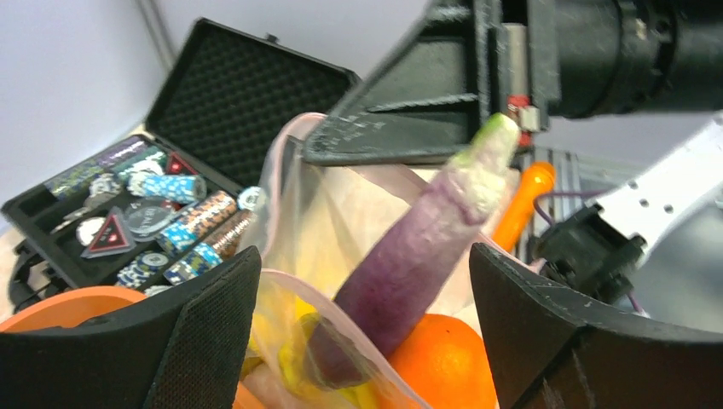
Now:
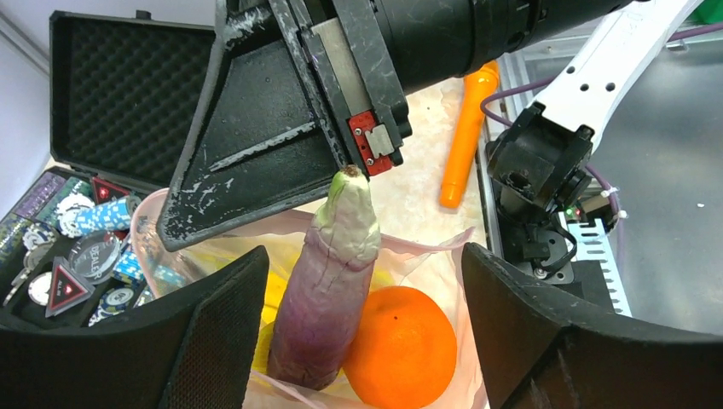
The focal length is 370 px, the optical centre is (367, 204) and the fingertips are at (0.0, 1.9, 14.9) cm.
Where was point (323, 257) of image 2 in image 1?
[444, 200]
